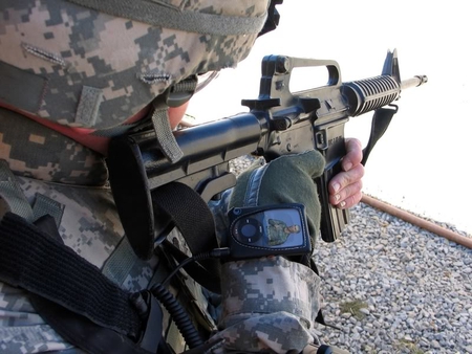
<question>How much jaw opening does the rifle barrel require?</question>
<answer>1.6 cm</answer>
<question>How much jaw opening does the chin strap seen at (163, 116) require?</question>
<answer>1.6 cm</answer>
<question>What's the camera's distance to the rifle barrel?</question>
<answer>157.6 cm</answer>
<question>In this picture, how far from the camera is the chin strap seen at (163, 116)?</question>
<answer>89.3 cm</answer>
